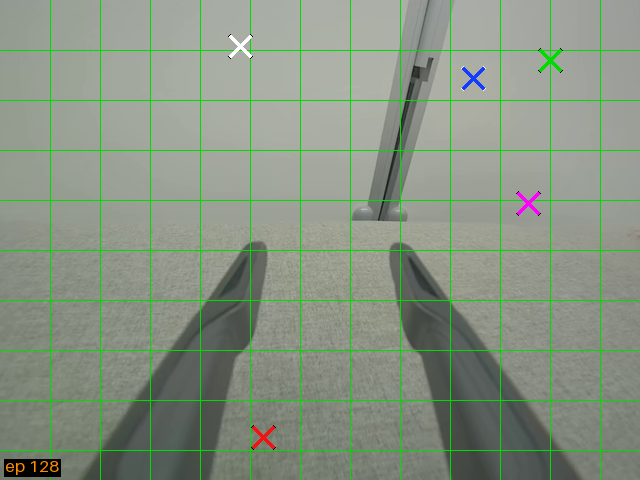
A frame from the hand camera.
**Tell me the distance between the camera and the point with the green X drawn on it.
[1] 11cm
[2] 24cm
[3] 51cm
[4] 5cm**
3

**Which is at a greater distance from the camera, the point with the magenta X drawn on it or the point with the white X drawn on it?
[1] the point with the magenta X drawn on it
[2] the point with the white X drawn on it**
1

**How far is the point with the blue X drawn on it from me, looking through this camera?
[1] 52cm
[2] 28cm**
1

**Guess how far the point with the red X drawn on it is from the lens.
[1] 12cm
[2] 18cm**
1

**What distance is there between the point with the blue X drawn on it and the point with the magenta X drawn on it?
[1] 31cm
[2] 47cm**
1

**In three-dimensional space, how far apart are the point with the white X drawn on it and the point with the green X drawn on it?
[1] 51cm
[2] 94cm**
1

